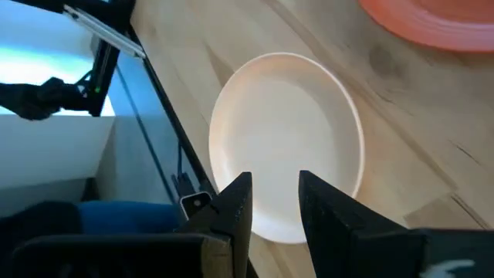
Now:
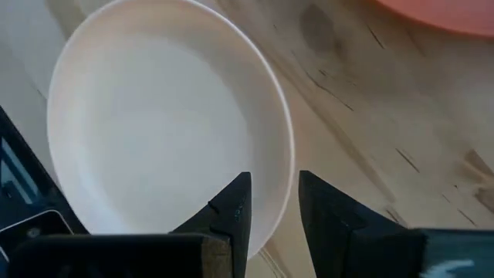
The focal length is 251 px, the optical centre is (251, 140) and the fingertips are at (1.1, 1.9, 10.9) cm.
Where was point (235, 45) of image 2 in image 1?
[323, 79]
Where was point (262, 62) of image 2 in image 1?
[341, 90]
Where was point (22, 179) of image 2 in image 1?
[190, 172]
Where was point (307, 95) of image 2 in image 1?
[377, 107]
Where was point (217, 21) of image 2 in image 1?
[311, 65]
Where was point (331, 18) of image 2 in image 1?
[391, 51]
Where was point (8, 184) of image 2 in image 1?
[184, 173]
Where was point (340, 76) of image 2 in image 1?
[401, 91]
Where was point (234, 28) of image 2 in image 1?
[322, 68]
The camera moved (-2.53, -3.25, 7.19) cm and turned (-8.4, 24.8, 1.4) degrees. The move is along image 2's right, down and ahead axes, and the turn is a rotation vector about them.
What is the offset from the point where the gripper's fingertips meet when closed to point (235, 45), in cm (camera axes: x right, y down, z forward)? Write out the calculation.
In image 1: (323, 79)
Lens distortion: small
With the camera's turn undone = (323, 79) rotated by (8.4, -24.8, -1.4) degrees = (211, 40)
Disparity in x = 211 - 235 = -24 px
Pixels from centre = 211 - 251 = -40 px
Depth = (focal length * move right - pixels from centre * move ahead) / disparity = (251 * (-2.53) - (-40) * 7.19) / (-24) = (-635.03 - (-287.6)) / (-24) = -347.43 / (-24) = 14.5 cm
Right of the camera = (x - centre x) * depth / focal length = (235 - 251) * 14.5 / 251 = -0.9 cm
Down from the camera = (y - centre y) * depth / focal length = (45 - 140) * 14.5 / 251 = -5.5 cm
From the fingertips = (right, down, depth) - fingertips = (-0.9, -5.5, 14.5) - (1.1, 1.9, 10.9) = (-2.0, -7.4, 3.6) cm
Is that point where the fingertips would close? no
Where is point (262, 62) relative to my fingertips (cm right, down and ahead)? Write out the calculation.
In image 1: (341, 90)
Lens distortion: small
With the camera's turn undone = (341, 90) rotated by (8.4, -24.8, -1.4) degrees = (228, 53)
Disparity in x = 228 - 262 = -34 px
Pixels from centre = 228 - 251 = -23 px
Depth = (focal length * move right - pixels from centre * move ahead) / disparity = (251 * (-2.53) - (-23) * 7.19) / (-34) = (-635.03 - (-165.37)) / (-34) = -469.66 / (-34) = 13.8 cm
Right of the camera = (x - centre x) * depth / focal length = (262 - 251) * 13.8 / 251 = 0.6 cm
Down from the camera = (y - centre y) * depth / focal length = (62 - 140) * 13.8 / 251 = -4.3 cm
From the fingertips = (right, down, depth) - fingertips = (0.6, -4.3, 13.8) - (1.1, 1.9, 10.9) = (-0.5, -6.2, 2.9) cm
Is that point where the fingertips would close? no
